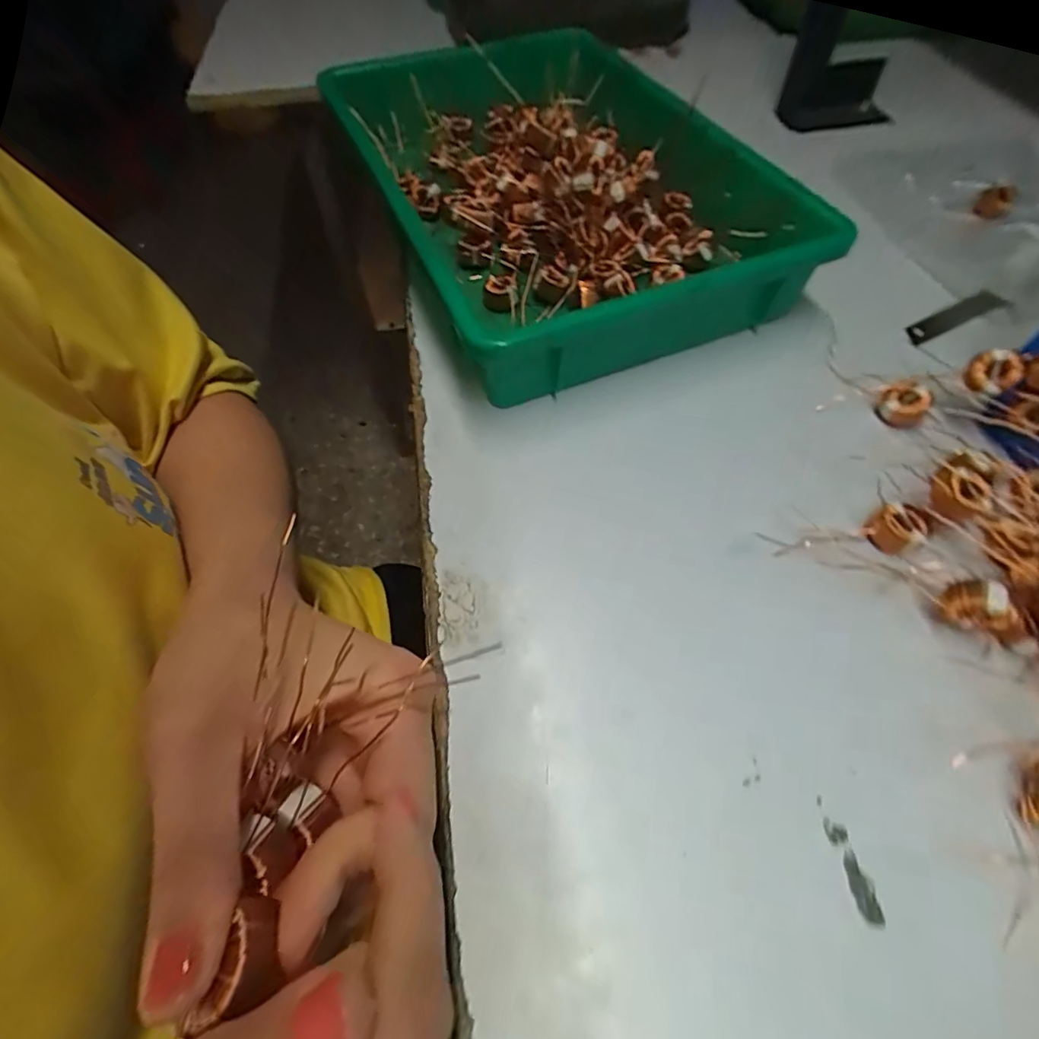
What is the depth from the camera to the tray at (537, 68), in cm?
40.2
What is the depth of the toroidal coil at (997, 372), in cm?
28.2
